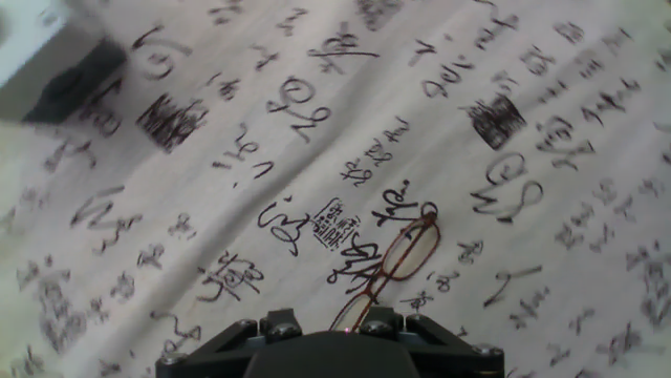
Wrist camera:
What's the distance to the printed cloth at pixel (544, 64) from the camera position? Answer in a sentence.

The distance from the camera to the printed cloth at pixel (544, 64) is 13.2in.

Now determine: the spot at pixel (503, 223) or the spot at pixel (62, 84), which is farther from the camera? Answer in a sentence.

Looking at the spot at pixel (503, 223) and the spot at pixel (62, 84), the one further back is the spot at pixel (503, 223).

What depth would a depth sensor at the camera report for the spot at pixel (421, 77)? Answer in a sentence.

The estimated depth of the spot at pixel (421, 77) from the camera is 12.9in.

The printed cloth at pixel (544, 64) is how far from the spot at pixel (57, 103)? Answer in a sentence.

As the crow flies, the spot at pixel (57, 103) to the printed cloth at pixel (544, 64) is 12.7in.

